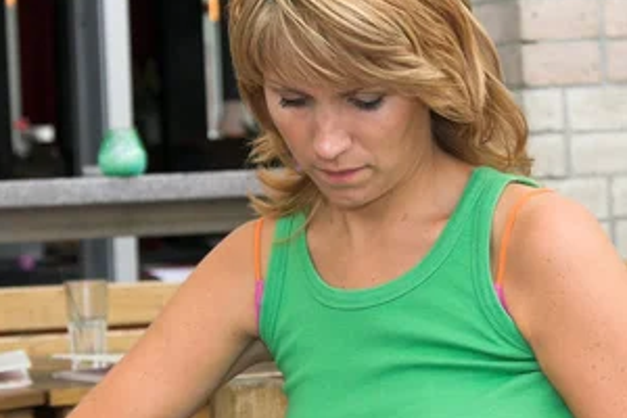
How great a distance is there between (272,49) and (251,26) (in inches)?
1.7

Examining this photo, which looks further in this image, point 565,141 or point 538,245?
point 565,141

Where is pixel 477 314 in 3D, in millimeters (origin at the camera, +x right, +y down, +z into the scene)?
(148, 95, 1837)

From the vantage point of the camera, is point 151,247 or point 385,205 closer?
point 385,205

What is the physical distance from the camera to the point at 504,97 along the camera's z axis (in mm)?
1973

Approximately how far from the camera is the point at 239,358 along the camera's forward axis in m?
2.03

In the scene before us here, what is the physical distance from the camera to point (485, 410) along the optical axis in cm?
180

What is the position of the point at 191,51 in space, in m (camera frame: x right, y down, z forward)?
(-0.65, -0.84, 10.74)

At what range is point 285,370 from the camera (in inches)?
77.0

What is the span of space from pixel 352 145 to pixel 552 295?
0.75ft

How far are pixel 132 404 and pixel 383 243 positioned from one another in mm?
293

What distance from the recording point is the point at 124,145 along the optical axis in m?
4.57

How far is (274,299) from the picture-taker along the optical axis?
6.51ft

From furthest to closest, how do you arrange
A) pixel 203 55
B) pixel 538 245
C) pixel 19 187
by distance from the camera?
pixel 203 55
pixel 19 187
pixel 538 245

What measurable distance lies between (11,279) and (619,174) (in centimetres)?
246

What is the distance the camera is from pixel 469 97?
1900 mm

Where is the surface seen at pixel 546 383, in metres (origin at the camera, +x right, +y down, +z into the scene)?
(0.21, 0.16, 1.82)

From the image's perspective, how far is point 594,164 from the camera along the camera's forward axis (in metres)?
4.68

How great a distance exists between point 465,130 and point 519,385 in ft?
0.89

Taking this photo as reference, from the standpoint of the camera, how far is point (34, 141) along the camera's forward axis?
656 centimetres

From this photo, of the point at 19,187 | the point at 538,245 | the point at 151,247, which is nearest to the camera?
the point at 538,245

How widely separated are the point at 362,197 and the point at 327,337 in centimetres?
14

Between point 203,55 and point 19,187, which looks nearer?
point 19,187
